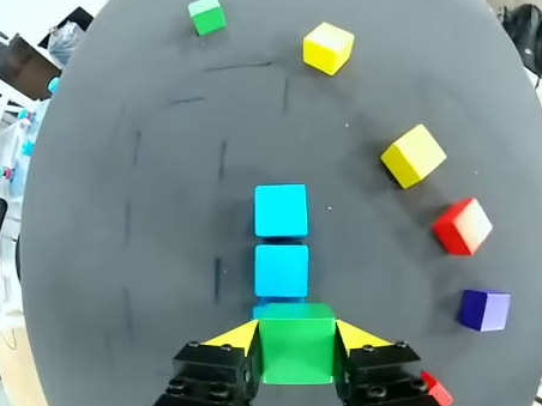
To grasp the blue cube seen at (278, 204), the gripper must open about three centimetres.
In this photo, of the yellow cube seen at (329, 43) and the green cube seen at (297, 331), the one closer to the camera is the green cube.
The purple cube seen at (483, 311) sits fourteen centimetres from the camera.
